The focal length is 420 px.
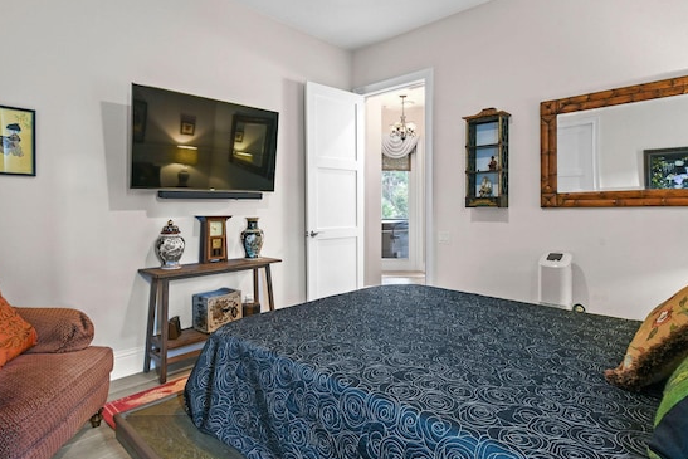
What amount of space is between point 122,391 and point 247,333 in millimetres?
1597

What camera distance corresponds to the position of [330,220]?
13.9 ft

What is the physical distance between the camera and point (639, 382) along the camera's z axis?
47.0 inches

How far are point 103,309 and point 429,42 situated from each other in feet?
11.9

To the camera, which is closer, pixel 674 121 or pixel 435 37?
pixel 674 121

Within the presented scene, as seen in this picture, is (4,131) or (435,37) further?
(435,37)

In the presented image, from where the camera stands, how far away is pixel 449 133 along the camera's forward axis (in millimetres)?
3883

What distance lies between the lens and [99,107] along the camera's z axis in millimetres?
2795

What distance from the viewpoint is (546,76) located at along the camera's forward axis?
10.8 feet

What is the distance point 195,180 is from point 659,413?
9.84ft

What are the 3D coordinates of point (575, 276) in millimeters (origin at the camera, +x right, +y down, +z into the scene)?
(1729, 348, 3189)

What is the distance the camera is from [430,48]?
3.97 meters

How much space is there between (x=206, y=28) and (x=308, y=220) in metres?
1.88

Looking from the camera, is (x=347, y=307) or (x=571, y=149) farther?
(x=571, y=149)

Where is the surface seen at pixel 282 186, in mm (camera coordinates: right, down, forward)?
(-603, -416, 4009)

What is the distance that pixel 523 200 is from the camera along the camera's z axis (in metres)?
3.45

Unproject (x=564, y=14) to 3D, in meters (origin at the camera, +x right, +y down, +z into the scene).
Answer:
(1.65, -1.62, 3.17)

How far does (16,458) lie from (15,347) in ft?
2.10

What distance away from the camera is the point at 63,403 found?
1.75m

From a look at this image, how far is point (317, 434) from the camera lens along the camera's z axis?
4.24ft

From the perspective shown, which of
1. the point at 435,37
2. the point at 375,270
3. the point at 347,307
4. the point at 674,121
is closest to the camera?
the point at 347,307

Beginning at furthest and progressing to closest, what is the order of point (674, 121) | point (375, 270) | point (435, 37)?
1. point (375, 270)
2. point (435, 37)
3. point (674, 121)

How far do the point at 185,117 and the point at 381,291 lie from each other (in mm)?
1933
